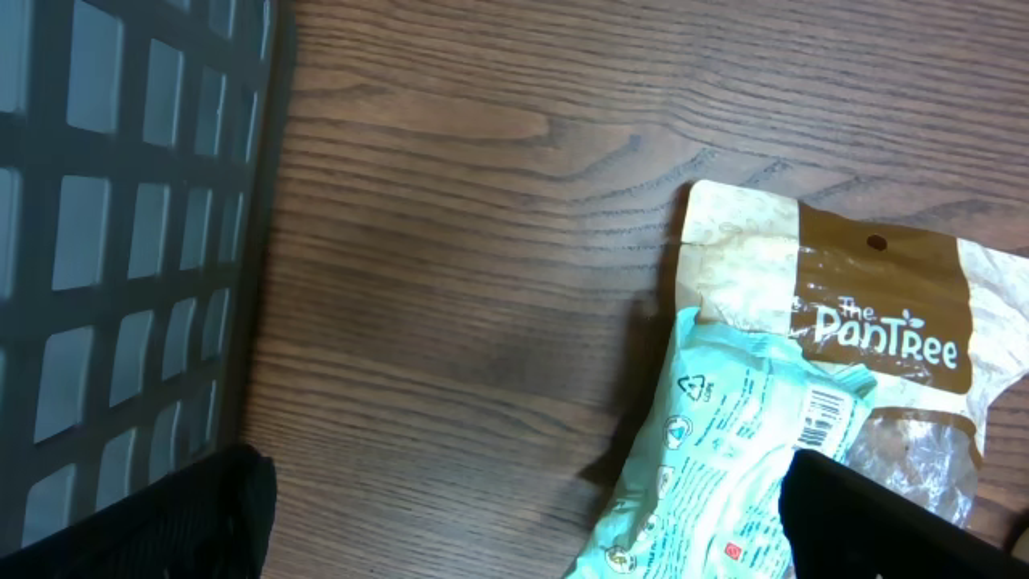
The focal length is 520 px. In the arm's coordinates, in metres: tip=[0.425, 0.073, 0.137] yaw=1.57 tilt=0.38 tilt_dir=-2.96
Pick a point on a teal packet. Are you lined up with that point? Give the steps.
Teal packet: at (748, 407)
Spot straight below the gripper: (535, 338)
Gap right in the image ≈ 0.076 m
Gap up in the image ≈ -0.013 m
Image right, in the arm's axes = (cos(yaw), sin(yaw)) = (cos(1.57), sin(1.57)) = (0.001, 1.000)
Image up, in the arm's axes = (-sin(yaw), cos(yaw)) = (-1.000, 0.001)
Move = gap right * image right + gap up * image up = 0.076 * (0.001, 1.000) + (-0.013) * (-1.000, 0.001) = (0.013, 0.076) m
Goal = tip + move = (0.425, 0.073) + (0.013, 0.076) = (0.438, 0.149) m
Distance to move = sqrt(0.013^2 + 0.076^2) = 0.077 m
Lined up (within 0.02 m)? 0.077 >= 0.02, so no
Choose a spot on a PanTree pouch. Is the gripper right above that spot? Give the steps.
PanTree pouch: at (894, 298)
Spot straight below the gripper: (535, 338)
Gap right in the image ≈ 0.136 m
Gap up in the image ≈ 0.024 m
Image right, in the arm's axes = (cos(yaw), sin(yaw)) = (cos(1.57), sin(1.57)) = (0.001, 1.000)
Image up, in the arm's axes = (-sin(yaw), cos(yaw)) = (-1.000, 0.001)
Move = gap right * image right + gap up * image up = 0.136 * (0.001, 1.000) + 0.024 * (-1.000, 0.001) = (-0.024, 0.136) m
Goal = tip + move = (0.425, 0.073) + (-0.024, 0.136) = (0.401, 0.209) m
Distance to move = sqrt((-0.024)^2 + 0.136^2) = 0.138 m
Lined up (within 0.02 m)? 0.138 >= 0.02, so no
